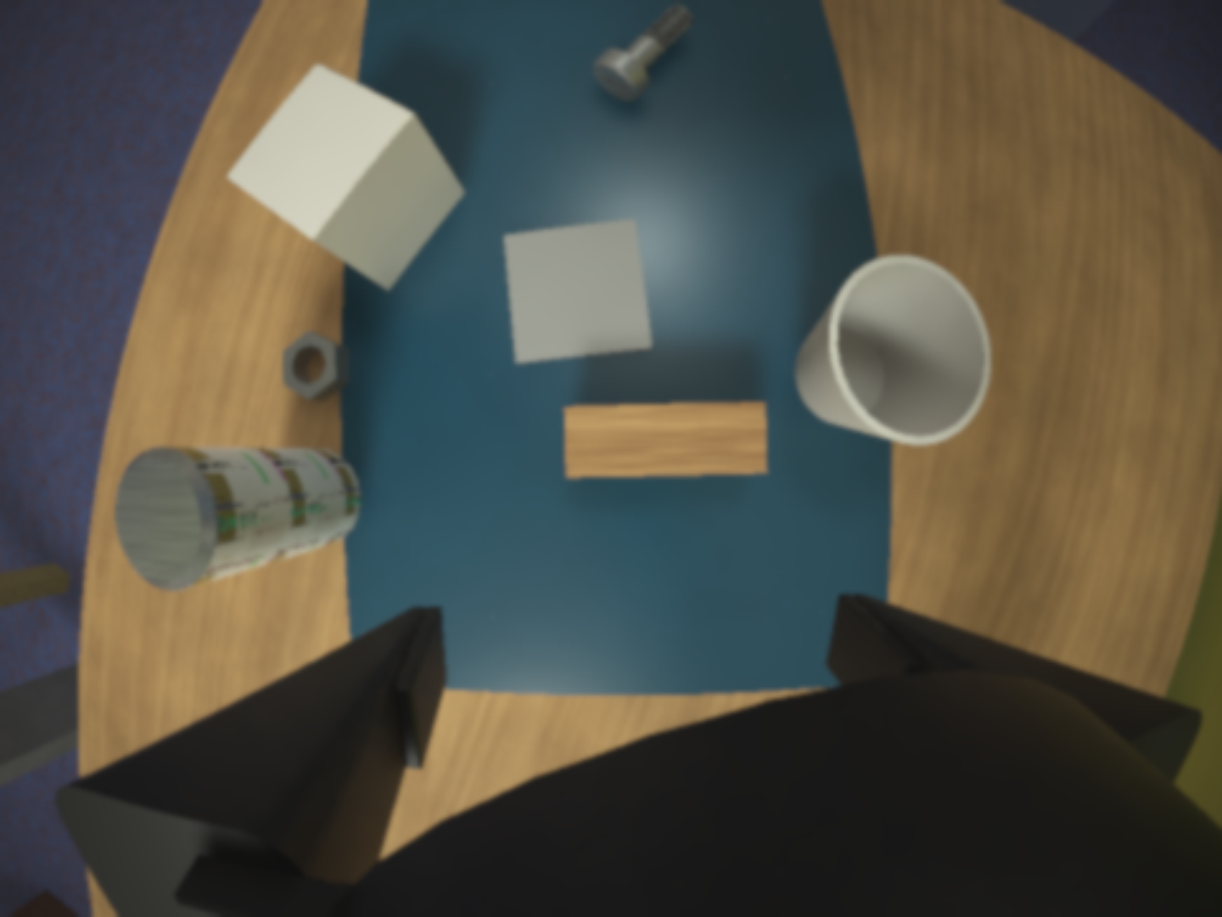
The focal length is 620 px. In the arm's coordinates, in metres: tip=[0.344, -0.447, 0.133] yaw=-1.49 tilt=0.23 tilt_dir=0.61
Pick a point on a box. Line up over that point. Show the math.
Box: pixel (350, 174)
Spot straight below the gripper: (630, 515)
Error right in the picture ≈ -0.111 m
Error up in the picture ≈ 0.146 m
Picture right, in the arm's axes = (cos(yaw), sin(yaw)) = (cos(-1.49), sin(-1.49)) = (0.081, -0.997)
Picture up, in the arm's axes = (-sin(yaw), cos(yaw)) = (0.997, 0.081)
Move = error right × picture right + error up × picture up = -0.111 × (0.081, -0.997) + 0.146 × (0.997, 0.081) = (0.137, 0.122) m
Goal = tip + move = (0.344, -0.447) + (0.137, 0.122) = (0.481, -0.325) m
Distance to move = √(0.137² + 0.122²) = 0.183 m
Lined up to begin with (within 0.02 m)? 0.183 ≥ 0.02, so no
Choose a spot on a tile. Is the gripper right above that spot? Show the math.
Tile: pixel (576, 291)
Spot straight below the gripper: (630, 515)
Error right in the picture ≈ -0.025 m
Error up in the picture ≈ 0.111 m
Picture right, in the arm's axes = (cos(yaw), sin(yaw)) = (cos(-1.49), sin(-1.49)) = (0.081, -0.997)
Picture up, in the arm's axes = (-sin(yaw), cos(yaw)) = (0.997, 0.081)
Move = error right × picture right + error up × picture up = -0.025 × (0.081, -0.997) + 0.111 × (0.997, 0.081) = (0.109, 0.034) m
Goal = tip + move = (0.344, -0.447) + (0.109, 0.034) = (0.453, -0.413) m
Distance to move = √(0.109² + 0.034²) = 0.114 m
Lined up (within 0.02 m)? 0.114 ≥ 0.02, so no
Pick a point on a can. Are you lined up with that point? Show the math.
Can: pixel (230, 510)
Spot straight below the gripper: (630, 515)
Error right in the picture ≈ -0.140 m
Error up in the picture ≈ 0.011 m
Picture right, in the arm's axes = (cos(yaw), sin(yaw)) = (cos(-1.49), sin(-1.49)) = (0.081, -0.997)
Picture up, in the arm's axes = (-sin(yaw), cos(yaw)) = (0.997, 0.081)
Move = error right × picture right + error up × picture up = -0.140 × (0.081, -0.997) + 0.011 × (0.997, 0.081) = (0.000, 0.140) m
Goal = tip + move = (0.344, -0.447) + (0.000, 0.140) = (0.344, -0.307) m
Distance to move = √(0.000² + 0.140²) = 0.140 m
Lined up (within 0.02 m)? 0.140 ≥ 0.02, so no
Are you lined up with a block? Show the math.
Block: pixel (665, 439)
Spot straight below the gripper: (630, 515)
Error right in the picture ≈ 0.015 m
Error up in the picture ≈ 0.036 m
Picture right, in the arm's axes = (cos(yaw), sin(yaw)) = (cos(-1.49), sin(-1.49)) = (0.081, -0.997)
Picture up, in the arm's axes = (-sin(yaw), cos(yaw)) = (0.997, 0.081)
Move = error right × picture right + error up × picture up = 0.015 × (0.081, -0.997) + 0.036 × (0.997, 0.081) = (0.037, -0.012) m
Goal = tip + move = (0.344, -0.447) + (0.037, -0.012) = (0.381, -0.459) m
Distance to move = √(0.037² + (-0.012)²) = 0.039 m
Lined up (within 0.02 m)? 0.039 ≥ 0.02, so no
